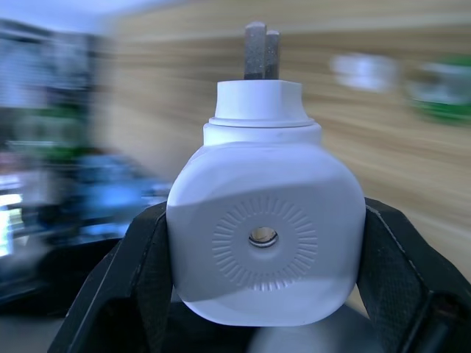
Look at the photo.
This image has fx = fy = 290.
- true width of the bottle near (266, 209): 5.4 cm
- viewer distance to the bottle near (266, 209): 7.8 cm
